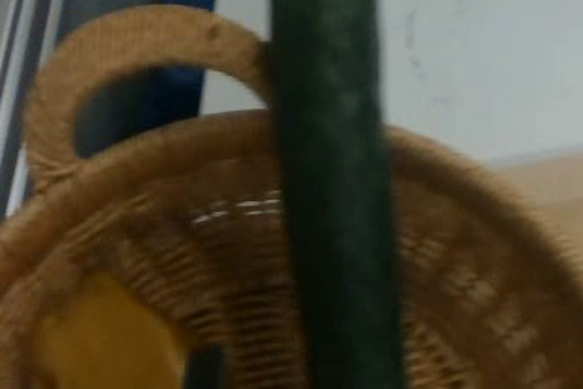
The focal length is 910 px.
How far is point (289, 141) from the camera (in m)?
0.292
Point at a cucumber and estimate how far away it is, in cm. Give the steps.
Position in the image: (324, 49)
Edges: (283, 194), (390, 184)
Span in pixels = sqrt((390 - 283)^2 + (194 - 184)^2) = 107 px
Physical span ≈ 3.4 cm
Distance from the camera = focal length * physical span / span in pixels = 910 * 3.4 / 107 = 28.9 cm
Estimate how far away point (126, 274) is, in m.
0.382
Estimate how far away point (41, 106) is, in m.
0.325
